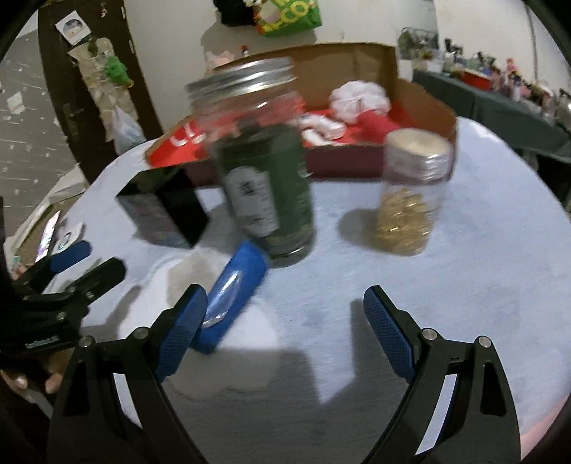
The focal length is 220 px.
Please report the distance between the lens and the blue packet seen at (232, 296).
I'd estimate 12.3 cm.
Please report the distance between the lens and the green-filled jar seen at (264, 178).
I'd estimate 10.9 cm.
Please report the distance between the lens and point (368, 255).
I'd estimate 14.7 cm.
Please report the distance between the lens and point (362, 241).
I'd estimate 15.7 cm.
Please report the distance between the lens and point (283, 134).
I'd estimate 10.2 cm.
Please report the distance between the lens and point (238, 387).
I'd estimate 9.8 cm.
